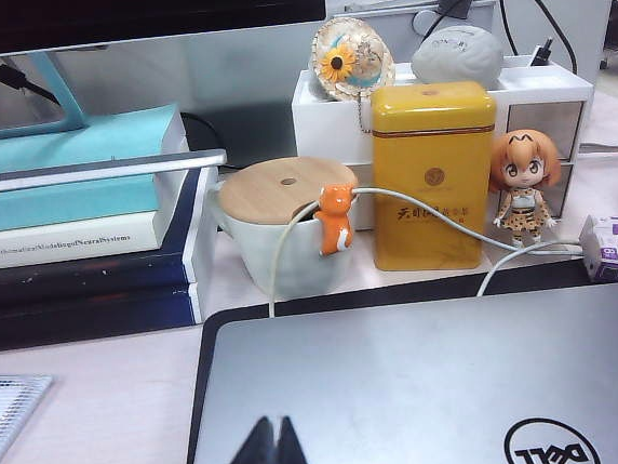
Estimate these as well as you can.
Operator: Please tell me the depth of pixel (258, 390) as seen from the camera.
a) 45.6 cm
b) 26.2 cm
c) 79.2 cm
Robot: b
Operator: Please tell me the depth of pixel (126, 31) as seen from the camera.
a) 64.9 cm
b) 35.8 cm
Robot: b
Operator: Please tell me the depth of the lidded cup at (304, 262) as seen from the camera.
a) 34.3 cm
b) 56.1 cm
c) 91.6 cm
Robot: a
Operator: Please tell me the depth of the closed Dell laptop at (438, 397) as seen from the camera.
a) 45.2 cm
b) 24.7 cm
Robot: b
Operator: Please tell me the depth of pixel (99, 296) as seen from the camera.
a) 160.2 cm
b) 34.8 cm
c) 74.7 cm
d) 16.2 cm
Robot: b
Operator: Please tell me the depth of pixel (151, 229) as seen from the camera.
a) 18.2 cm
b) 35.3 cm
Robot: b
